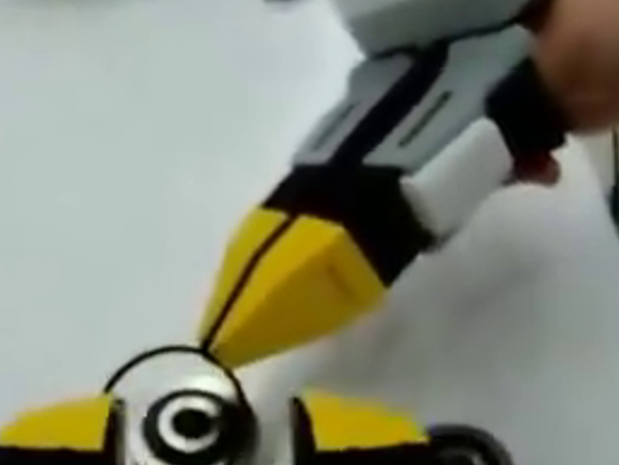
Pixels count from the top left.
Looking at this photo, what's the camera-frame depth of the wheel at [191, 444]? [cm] 14.2 centimetres.
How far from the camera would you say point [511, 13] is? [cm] 14.7 centimetres.
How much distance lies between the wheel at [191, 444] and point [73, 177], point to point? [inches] 7.7 inches.
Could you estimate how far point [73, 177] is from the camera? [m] 0.277 metres.
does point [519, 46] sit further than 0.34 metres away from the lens No.
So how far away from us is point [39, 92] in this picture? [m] 0.369 metres.
